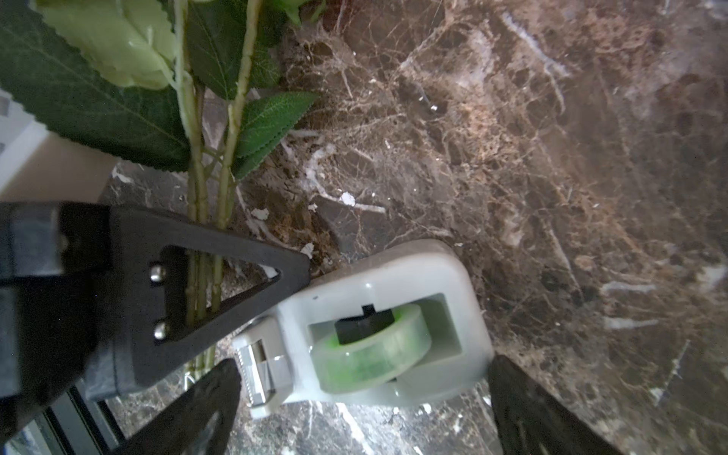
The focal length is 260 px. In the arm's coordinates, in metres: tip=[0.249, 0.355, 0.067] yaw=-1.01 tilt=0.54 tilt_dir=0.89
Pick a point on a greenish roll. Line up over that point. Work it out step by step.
Greenish roll: pixel (357, 365)
Where the gripper would land: (365, 369)
Gap right in the image ~ -0.003 m
Gap up in the image ~ 0.001 m
Image right, in the arm's axes = (cos(yaw), sin(yaw)) = (cos(-1.01), sin(-1.01)) = (0.532, -0.847)
Image up, in the arm's axes = (-sin(yaw), cos(yaw)) = (0.847, 0.532)
Move = gap right * image right + gap up * image up = -0.003 * (0.532, -0.847) + 0.001 * (0.847, 0.532) = (-0.001, 0.003) m
New position = tip + move = (0.249, 0.355) + (-0.001, 0.003) = (0.248, 0.358) m
Distance to move = sqrt((-0.001)**2 + 0.003**2) = 0.003 m
Lined up to begin with (within 0.02 m)? 0.003 < 0.02, so yes
